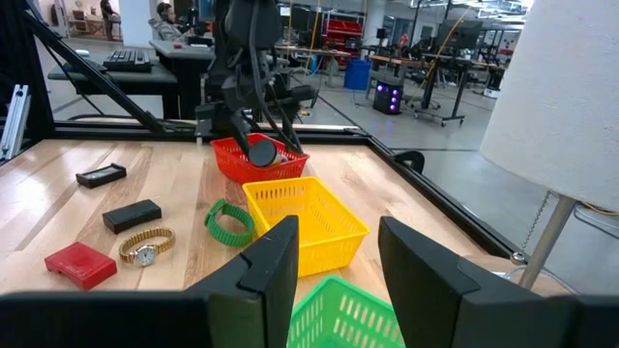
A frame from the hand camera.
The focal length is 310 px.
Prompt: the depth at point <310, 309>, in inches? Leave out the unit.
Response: 10.4

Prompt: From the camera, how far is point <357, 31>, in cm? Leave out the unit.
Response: 438.0

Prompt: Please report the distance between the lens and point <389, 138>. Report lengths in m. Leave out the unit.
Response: 3.618

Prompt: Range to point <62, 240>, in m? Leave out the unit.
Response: 0.372

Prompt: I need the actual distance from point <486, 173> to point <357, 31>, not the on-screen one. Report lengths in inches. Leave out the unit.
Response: 104.5

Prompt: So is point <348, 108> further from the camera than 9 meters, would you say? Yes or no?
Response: no

